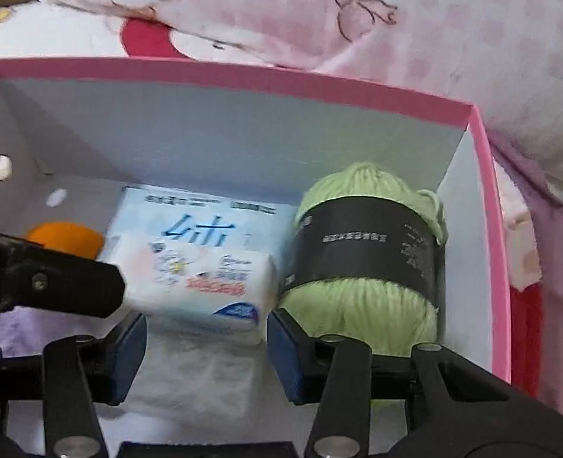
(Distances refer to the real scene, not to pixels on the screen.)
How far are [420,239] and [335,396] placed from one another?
134 millimetres

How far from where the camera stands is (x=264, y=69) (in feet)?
0.646

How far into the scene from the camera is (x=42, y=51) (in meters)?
0.369

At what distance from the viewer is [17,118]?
0.246 m

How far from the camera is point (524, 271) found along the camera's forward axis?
0.254m

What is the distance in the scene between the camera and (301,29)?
322 millimetres

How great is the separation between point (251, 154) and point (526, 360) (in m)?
0.203

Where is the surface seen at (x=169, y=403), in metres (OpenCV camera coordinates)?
(-0.051, 0.084, 0.194)

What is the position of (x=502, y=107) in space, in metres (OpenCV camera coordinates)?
(0.159, -0.082, 0.275)

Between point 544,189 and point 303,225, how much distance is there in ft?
0.646

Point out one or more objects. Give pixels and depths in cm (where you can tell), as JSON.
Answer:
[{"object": "green yarn ball", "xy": [368, 249], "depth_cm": 18.6}, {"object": "crinkled white wrapper", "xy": [201, 379], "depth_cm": 19.9}, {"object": "pink box", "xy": [208, 74], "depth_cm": 20.4}, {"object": "orange egg-shaped sponge", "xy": [67, 239]}, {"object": "small white tissue pack", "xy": [201, 284], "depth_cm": 19.5}]

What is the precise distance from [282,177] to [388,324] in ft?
0.375

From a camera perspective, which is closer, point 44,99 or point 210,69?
point 210,69

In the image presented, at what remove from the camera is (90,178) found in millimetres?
291

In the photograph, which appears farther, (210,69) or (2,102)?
(2,102)

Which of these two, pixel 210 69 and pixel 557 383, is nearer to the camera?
pixel 210 69

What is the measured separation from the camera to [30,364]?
83 millimetres

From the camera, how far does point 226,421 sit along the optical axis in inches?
7.69
